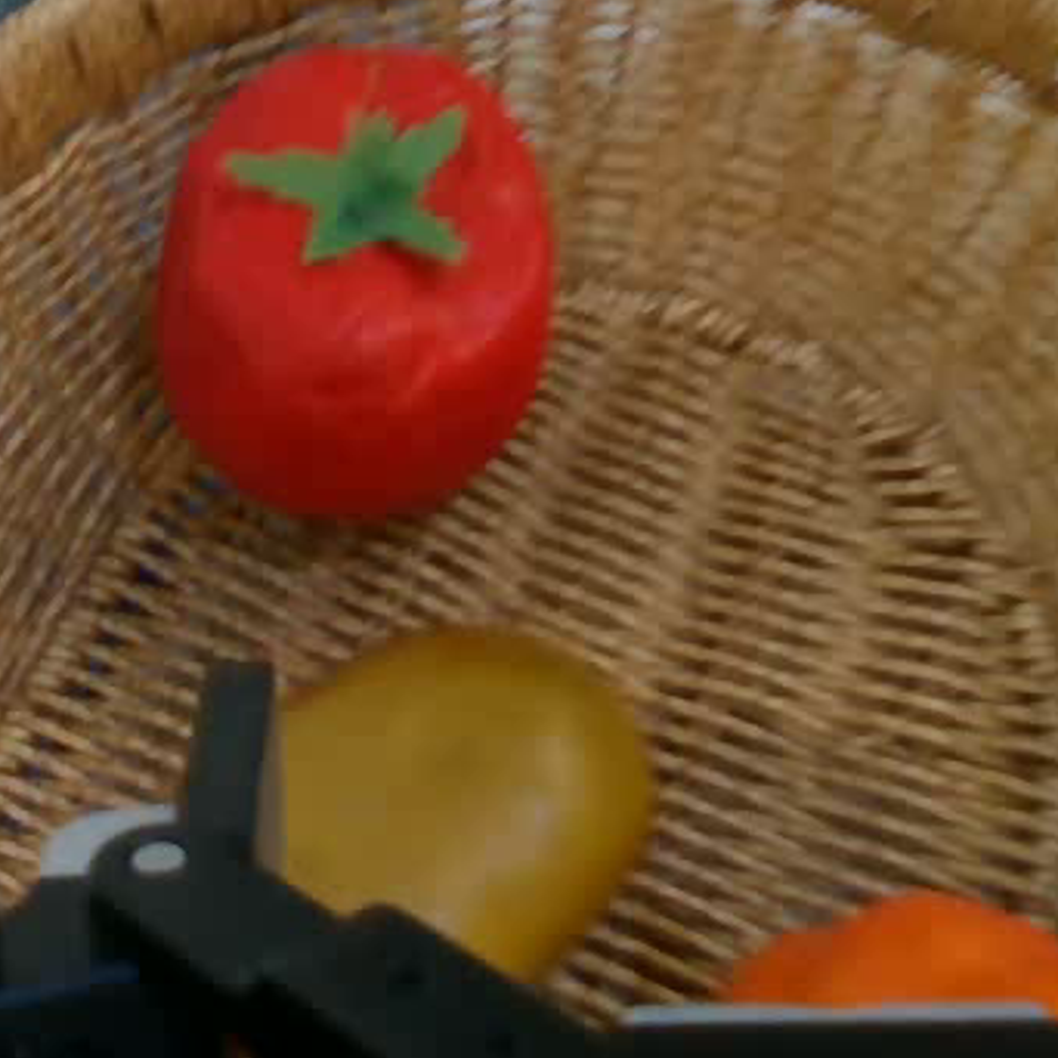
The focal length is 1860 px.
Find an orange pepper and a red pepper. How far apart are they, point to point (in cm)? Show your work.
Orange pepper: at (929, 969), depth: about 23.0 cm
Red pepper: at (351, 273), depth: about 28.5 cm
Difference across the image: about 11.3 cm
Depth difference = 28.5 - 23.0 = 5.5 cm
Straight-line distance = sqrt(difference across the image^2 + depth difference^2) = sqrt(11.3^2 + 5.5^2) = 12.6 cm
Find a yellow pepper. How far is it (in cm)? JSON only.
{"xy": [462, 787], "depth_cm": 25.4}
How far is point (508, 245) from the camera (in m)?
0.29
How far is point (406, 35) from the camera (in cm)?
33.2
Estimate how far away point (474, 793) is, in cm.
25.4
